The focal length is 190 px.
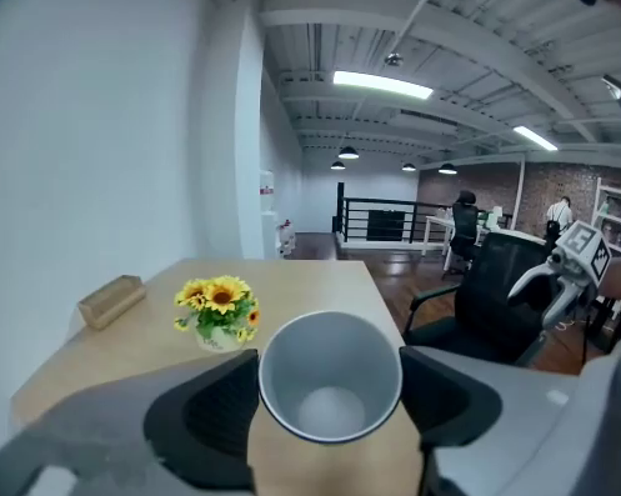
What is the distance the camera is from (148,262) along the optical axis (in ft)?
2.303

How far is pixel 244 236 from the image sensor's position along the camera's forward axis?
4.148 ft

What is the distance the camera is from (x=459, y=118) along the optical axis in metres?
2.411

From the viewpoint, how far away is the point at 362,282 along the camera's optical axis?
69.2cm

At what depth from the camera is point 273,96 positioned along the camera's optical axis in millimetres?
2434

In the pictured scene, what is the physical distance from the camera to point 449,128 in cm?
300.9

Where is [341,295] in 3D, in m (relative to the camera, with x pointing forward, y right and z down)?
(0.611, 0.104, 0.159)

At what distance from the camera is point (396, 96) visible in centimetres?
246.8

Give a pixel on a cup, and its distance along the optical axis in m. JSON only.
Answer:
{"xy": [330, 367], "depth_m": 0.099}

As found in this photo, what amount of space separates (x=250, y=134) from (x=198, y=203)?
0.608 metres

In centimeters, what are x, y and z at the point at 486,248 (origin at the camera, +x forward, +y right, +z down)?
(77.1, 93.4, -0.7)

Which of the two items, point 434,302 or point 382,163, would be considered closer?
point 434,302

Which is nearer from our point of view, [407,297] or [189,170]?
[189,170]

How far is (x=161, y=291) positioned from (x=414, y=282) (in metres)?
2.544

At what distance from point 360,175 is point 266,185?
384.5 cm

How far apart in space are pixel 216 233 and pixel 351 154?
385.3cm

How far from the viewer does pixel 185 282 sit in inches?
26.88

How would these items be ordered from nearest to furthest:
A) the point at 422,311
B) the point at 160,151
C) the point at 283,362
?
the point at 283,362 → the point at 160,151 → the point at 422,311
